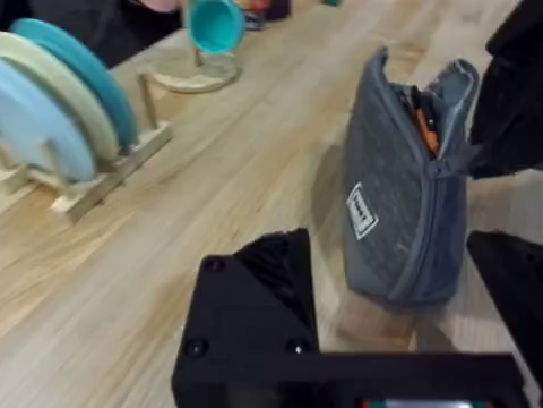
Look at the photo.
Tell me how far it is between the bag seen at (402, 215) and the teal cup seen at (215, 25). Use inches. 12.3 in
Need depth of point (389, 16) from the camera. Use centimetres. 62.4 cm
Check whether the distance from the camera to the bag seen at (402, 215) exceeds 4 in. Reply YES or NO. YES
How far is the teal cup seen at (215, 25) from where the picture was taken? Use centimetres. 44.7 cm
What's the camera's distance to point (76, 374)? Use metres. 0.247 m
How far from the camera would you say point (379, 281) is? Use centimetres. 26.2 cm
